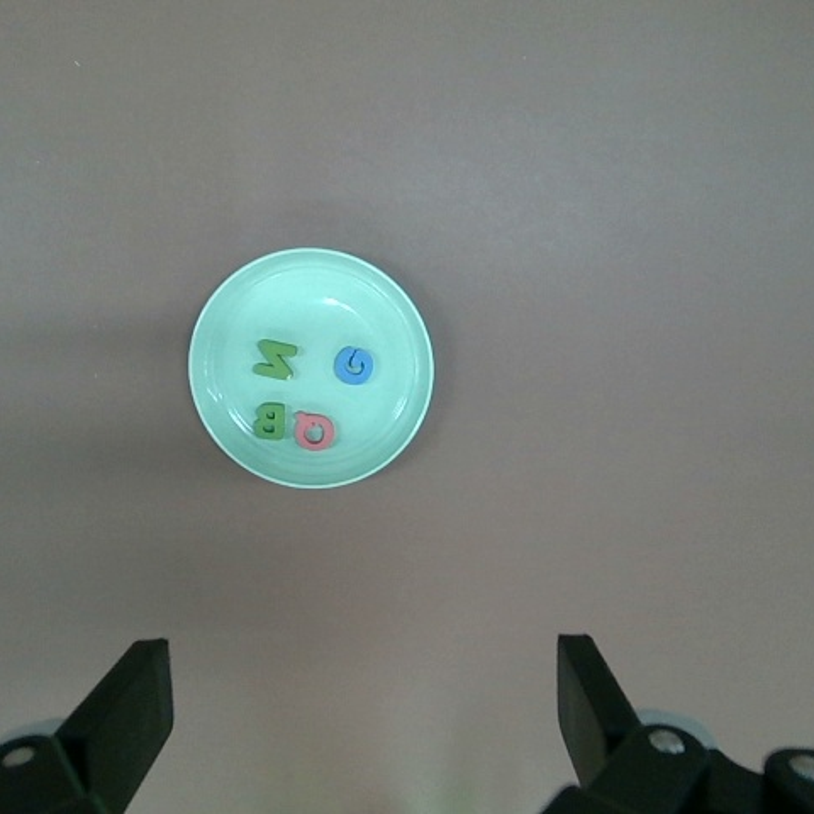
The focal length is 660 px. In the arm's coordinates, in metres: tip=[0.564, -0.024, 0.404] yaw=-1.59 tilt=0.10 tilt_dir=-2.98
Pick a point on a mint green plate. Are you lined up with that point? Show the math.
Mint green plate: at (311, 355)
Spot straight below the gripper: (381, 378)
Error right in the image ~ -0.058 m
Error up in the image ~ 0.021 m
Image right, in the arm's axes = (cos(yaw), sin(yaw)) = (cos(-1.59), sin(-1.59)) = (-0.019, -1.000)
Image up, in the arm's axes = (-sin(yaw), cos(yaw)) = (1.000, -0.019)
Move = error right * image right + error up * image up = -0.058 * (-0.019, -1.000) + 0.021 * (1.000, -0.019) = (0.022, 0.058) m
New position = tip + move = (0.564, -0.024) + (0.022, 0.058) = (0.586, 0.034) m
Length of the move = sqrt(0.022**2 + 0.058**2) = 0.062 m
Lined up (within 0.02 m)? 0.062 >= 0.02, so no
